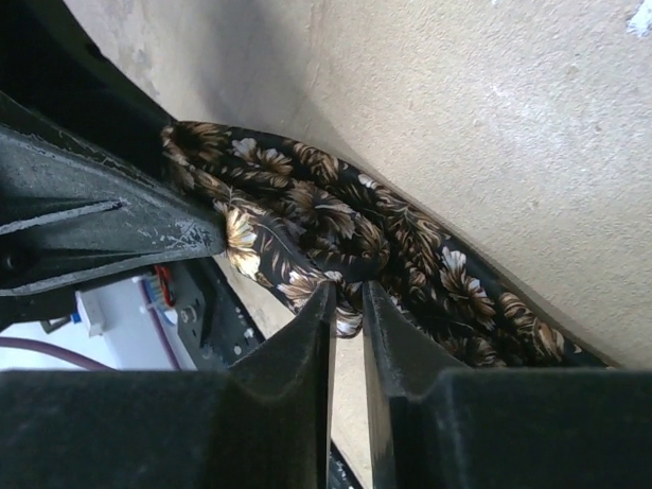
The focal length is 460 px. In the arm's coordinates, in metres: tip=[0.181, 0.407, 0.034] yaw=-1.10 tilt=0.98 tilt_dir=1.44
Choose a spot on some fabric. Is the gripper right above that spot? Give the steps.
Fabric: at (321, 226)
Going straight down, the gripper lands at: (399, 269)
Gap right in the picture ≈ -0.016 m
Gap up in the picture ≈ 0.017 m
Picture right, in the arm's axes = (cos(yaw), sin(yaw)) = (cos(-1.10), sin(-1.10)) = (0.454, -0.891)
Picture up, in the arm's axes = (-sin(yaw), cos(yaw)) = (0.891, 0.454)
Move = gap right · picture right + gap up · picture up = -0.016 · (0.454, -0.891) + 0.017 · (0.891, 0.454) = (0.008, 0.022) m
Target = tip + move = (0.181, 0.407) + (0.008, 0.022) = (0.189, 0.429) m
Length of the move = √(0.008² + 0.022²) = 0.023 m
Lined up (within 0.02 m)? 0.023 ≥ 0.02, so no
